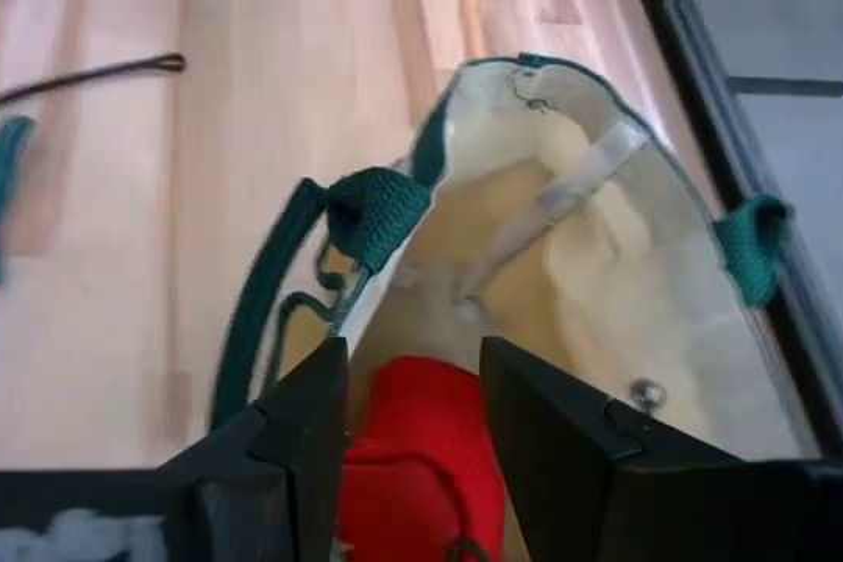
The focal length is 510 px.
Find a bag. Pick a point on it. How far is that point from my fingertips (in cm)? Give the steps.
Where the fingertips would meet: at (426, 365), depth ≈ 10.9 cm
Bag: at (533, 234), depth ≈ 19.6 cm
Ahead = object depth - fingertip depth = 19.6 - 10.9 = 8.7 cm
Right of the fingertips ≈ 5.0 cm
Down from the fingertips ≈ -3.5 cm
Total distance = sqrt(ahead^2 + right^2 + down^2) = sqrt(8.7^2 + 5.0^2 + (-3.5)^2) = 10.6 cm
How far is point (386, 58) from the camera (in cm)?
33.7
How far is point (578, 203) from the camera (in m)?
0.18
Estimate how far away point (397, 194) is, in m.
0.13
